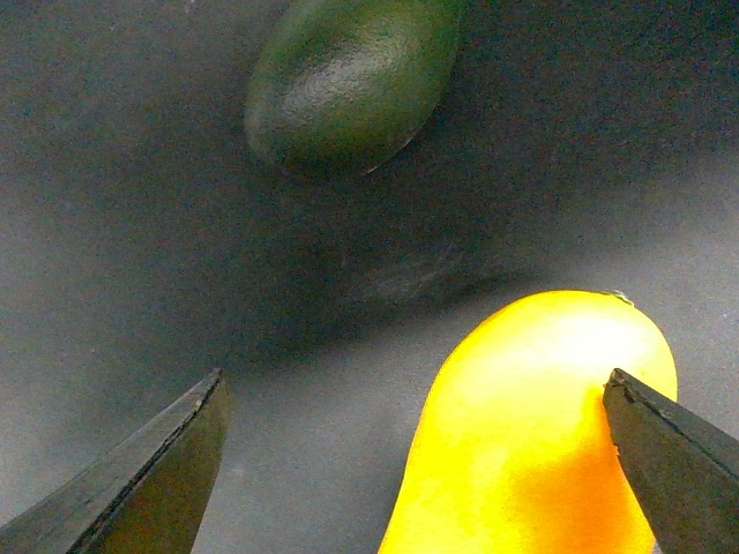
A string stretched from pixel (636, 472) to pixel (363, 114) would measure 0.117 m.
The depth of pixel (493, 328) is 0.112 m.
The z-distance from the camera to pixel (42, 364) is 0.206 m.
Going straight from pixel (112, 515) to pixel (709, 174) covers 0.170 m.
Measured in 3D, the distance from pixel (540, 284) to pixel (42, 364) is 0.214 m.
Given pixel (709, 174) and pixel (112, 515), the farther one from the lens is pixel (709, 174).
